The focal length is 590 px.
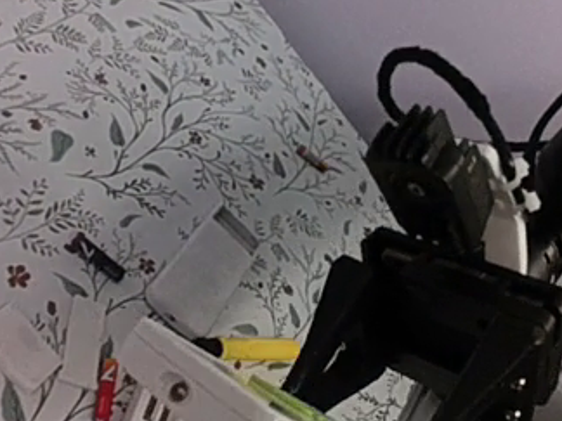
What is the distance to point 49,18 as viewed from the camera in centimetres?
49.7

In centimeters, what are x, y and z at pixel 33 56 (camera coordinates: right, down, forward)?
(-21.2, -12.5, 46.2)

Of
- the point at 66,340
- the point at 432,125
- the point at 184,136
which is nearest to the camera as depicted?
the point at 432,125

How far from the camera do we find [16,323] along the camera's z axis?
0.333 m

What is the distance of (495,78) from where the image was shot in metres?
0.736

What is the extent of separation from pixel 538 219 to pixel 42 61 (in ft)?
1.324

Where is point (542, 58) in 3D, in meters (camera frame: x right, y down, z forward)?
(0.335, -0.198, 0.697)

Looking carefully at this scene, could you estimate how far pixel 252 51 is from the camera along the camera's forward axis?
721mm

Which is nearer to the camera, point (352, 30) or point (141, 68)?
point (141, 68)

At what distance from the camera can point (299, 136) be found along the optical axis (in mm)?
687

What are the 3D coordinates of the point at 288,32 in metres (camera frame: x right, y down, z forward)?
(0.008, -0.267, 0.864)

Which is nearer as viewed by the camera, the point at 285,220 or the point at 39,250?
the point at 39,250

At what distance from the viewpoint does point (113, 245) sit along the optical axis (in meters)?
0.423

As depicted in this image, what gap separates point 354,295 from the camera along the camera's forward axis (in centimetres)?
24.5

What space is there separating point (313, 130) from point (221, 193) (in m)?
0.217

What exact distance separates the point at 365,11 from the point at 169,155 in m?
0.423

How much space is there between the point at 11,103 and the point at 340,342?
32.3 cm

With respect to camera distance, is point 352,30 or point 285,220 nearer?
point 285,220

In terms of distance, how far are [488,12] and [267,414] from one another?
0.719 meters

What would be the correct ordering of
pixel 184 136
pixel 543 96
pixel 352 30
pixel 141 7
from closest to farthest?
pixel 184 136, pixel 141 7, pixel 543 96, pixel 352 30

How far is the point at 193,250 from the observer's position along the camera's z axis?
450 millimetres

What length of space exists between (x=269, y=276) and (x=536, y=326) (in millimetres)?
334

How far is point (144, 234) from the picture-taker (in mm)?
449
